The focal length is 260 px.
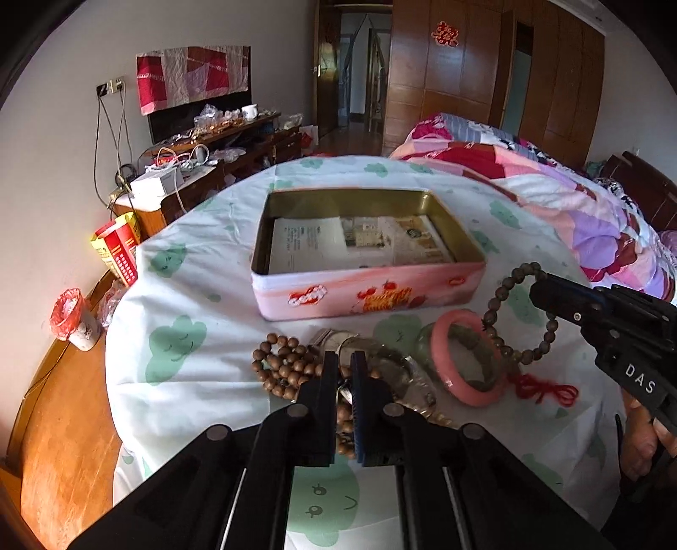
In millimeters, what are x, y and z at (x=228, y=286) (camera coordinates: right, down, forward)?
(-105, -4, 229)

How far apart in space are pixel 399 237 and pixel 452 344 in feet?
0.49

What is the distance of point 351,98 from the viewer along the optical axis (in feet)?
12.86

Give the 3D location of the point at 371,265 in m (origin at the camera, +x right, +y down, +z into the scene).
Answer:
(0.031, -0.026, 0.262)

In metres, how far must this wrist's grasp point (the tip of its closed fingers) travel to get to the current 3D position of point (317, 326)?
0.08

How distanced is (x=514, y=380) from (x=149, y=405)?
278 millimetres

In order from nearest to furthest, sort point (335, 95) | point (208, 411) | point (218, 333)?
point (208, 411)
point (218, 333)
point (335, 95)

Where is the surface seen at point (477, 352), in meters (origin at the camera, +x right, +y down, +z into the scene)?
(0.111, 0.050, 0.187)

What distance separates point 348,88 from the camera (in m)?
3.48

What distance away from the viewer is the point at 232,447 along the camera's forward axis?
0.210ft

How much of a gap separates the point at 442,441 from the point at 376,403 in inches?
1.11

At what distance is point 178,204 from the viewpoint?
36.36 inches

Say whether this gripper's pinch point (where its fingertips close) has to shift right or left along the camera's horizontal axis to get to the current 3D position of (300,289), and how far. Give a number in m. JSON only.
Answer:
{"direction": "left", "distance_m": 0.030}

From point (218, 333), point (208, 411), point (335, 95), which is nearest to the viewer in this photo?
point (208, 411)

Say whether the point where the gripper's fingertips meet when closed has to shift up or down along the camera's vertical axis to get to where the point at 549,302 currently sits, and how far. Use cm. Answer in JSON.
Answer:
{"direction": "up", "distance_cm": 2.8}

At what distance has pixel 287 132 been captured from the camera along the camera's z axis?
5.393ft

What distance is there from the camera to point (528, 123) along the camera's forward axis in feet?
6.30

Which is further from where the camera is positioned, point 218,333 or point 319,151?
point 319,151

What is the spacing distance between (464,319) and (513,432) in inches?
3.92

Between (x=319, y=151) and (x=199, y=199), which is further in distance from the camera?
(x=319, y=151)

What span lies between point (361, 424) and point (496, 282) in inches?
9.65

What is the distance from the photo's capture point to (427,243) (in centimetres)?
29.2

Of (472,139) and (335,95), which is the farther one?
(335,95)

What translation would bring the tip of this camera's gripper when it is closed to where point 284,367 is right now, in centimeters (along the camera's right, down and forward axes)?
(-3.2, 1.0, 1.4)

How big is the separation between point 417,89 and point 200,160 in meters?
2.54

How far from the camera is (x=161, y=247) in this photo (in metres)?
0.26

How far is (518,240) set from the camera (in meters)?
0.31
